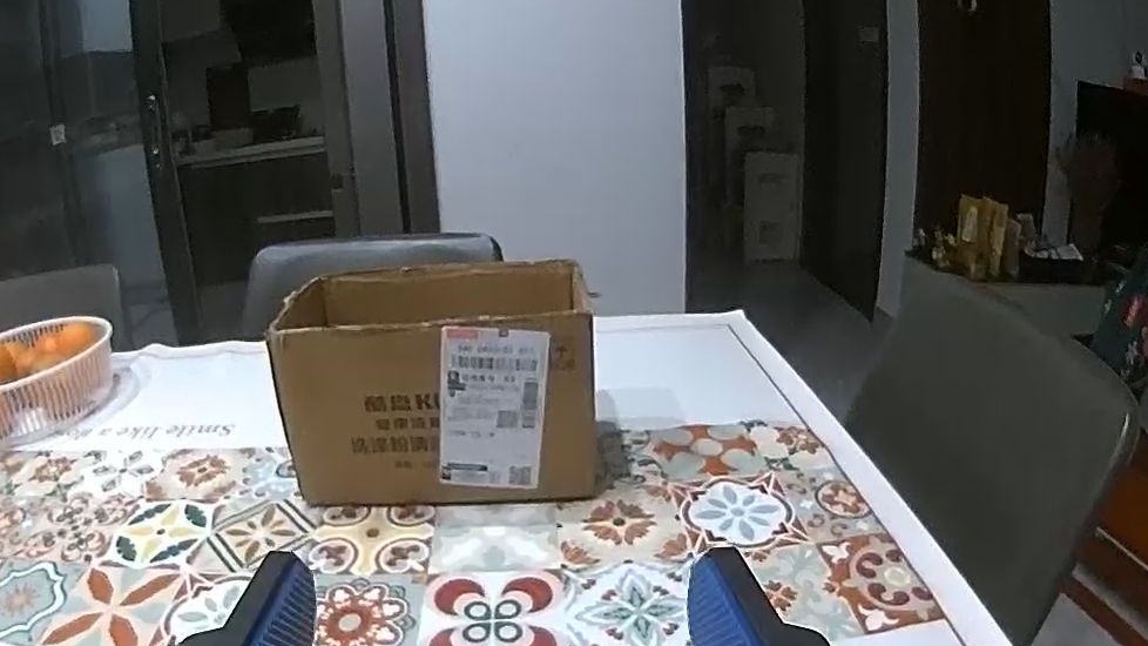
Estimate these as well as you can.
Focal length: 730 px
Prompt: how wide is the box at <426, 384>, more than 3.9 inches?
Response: Yes

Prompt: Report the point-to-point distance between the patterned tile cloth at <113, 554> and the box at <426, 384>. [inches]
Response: 11.3 inches

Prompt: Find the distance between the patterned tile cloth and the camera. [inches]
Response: 19.7 inches

